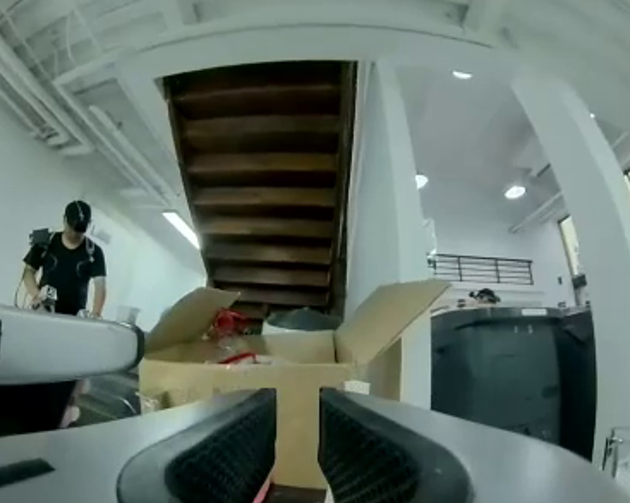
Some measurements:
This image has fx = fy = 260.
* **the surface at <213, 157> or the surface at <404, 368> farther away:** the surface at <213, 157>
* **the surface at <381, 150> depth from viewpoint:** 116 centimetres
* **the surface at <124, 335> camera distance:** 10 centimetres
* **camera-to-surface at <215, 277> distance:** 246 centimetres
